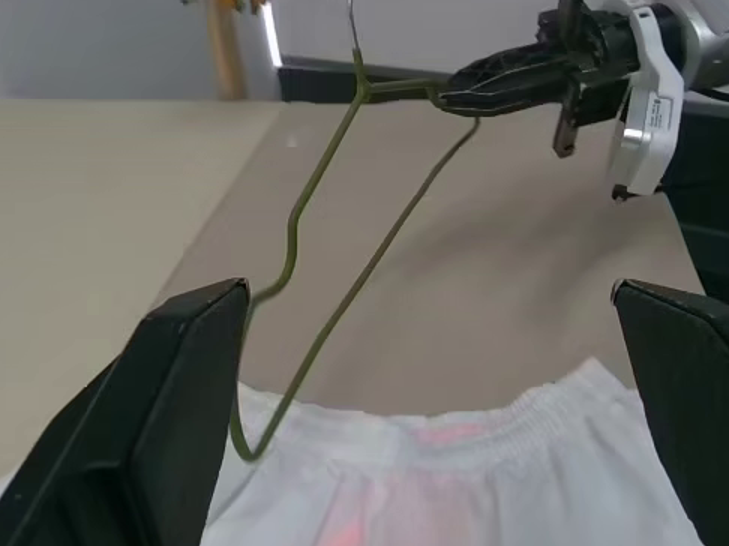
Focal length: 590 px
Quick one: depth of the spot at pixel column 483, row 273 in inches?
17.4 inches or so.
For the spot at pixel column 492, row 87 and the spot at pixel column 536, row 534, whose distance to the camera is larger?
That would be the spot at pixel column 492, row 87.
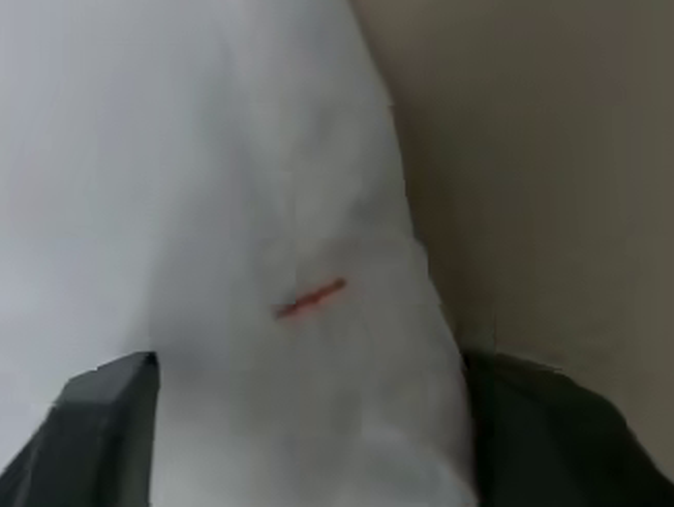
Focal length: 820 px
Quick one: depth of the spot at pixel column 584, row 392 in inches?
3.4 inches or so.
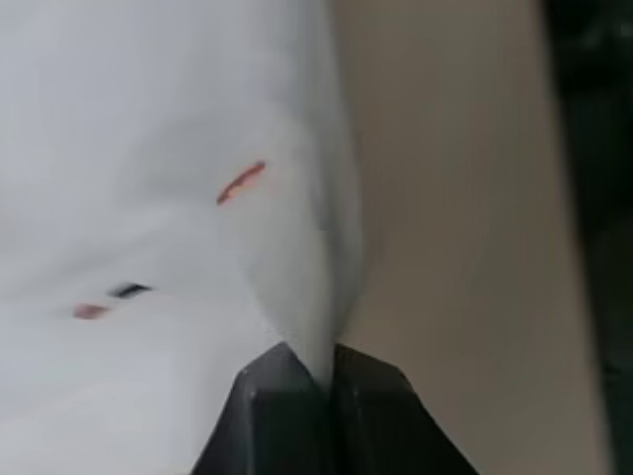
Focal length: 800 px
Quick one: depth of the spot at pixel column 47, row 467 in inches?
6.5 inches or so.
